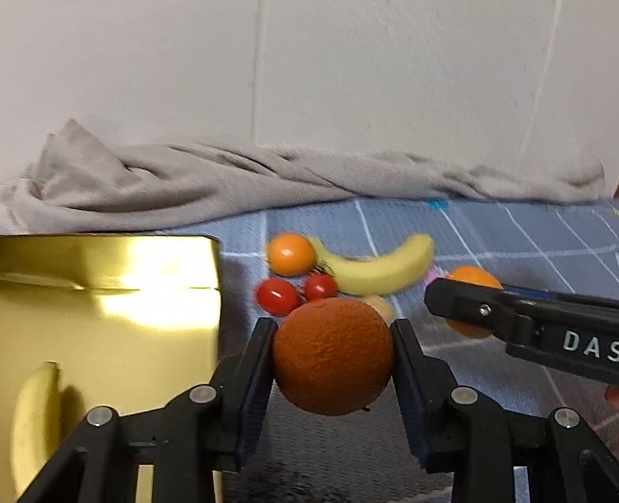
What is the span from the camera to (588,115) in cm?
42.9

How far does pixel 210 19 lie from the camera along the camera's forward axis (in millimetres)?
293

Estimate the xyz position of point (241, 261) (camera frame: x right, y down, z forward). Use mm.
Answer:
(-58, 9, 298)

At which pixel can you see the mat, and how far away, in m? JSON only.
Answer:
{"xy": [536, 230], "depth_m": 0.385}

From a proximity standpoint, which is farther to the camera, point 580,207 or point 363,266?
point 580,207

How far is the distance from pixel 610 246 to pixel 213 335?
0.522 m

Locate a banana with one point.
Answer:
(37, 414)

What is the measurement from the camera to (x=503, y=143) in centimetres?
44.0

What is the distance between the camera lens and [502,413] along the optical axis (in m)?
0.068

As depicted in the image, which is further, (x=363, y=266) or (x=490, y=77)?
(x=490, y=77)

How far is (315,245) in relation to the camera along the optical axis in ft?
1.021

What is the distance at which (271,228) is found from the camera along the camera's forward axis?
0.343 metres

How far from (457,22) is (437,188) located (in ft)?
0.692

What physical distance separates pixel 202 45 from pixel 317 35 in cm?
12.2

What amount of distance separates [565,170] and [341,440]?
0.570m

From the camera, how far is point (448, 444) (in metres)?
0.066

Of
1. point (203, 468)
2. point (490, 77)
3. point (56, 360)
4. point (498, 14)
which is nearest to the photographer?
point (203, 468)

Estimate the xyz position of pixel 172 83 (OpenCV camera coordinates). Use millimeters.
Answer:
(-149, -177, 327)

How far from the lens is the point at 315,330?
99mm
